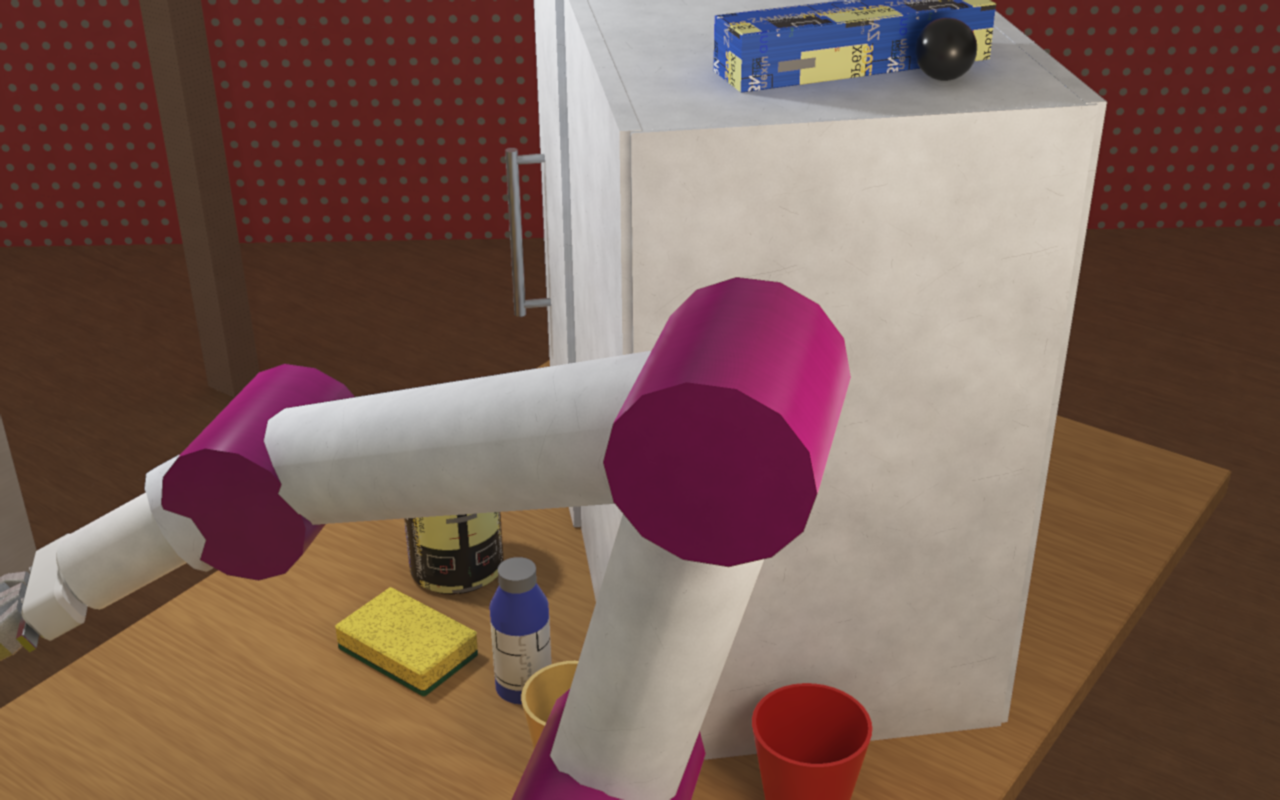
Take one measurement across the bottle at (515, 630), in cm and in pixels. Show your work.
Physical size ≈ 4.6 cm
Endpoints: (491, 632), (549, 628)
Apparent size = √((549 - 491)² + (632 - 628)²) = 58 px
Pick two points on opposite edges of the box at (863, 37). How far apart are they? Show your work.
Physical size ≈ 19.0 cm
Endpoints: (714, 55), (993, 22)
Apparent size = √((993 - 714)² + (55 - 22)²) = 281 px
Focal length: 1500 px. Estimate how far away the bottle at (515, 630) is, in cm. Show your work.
Depth = focal length × physical size / apparent size = 1500 × 4.6 / 58 = 119.0 cm
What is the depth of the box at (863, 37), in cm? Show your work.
Depth = focal length × physical size / apparent size = 1500 × 19.0 / 281 = 101.4 cm
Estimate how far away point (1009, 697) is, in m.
1.193
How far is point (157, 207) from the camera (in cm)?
405.2
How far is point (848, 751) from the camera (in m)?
1.124
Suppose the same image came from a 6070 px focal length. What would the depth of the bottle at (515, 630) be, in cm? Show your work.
Depth = focal length × physical size / apparent size = 6070 × 4.6 / 58 = 481.4 cm
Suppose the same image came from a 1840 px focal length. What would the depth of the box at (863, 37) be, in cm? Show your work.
Depth = focal length × physical size / apparent size = 1840 × 19.0 / 281 = 124.4 cm
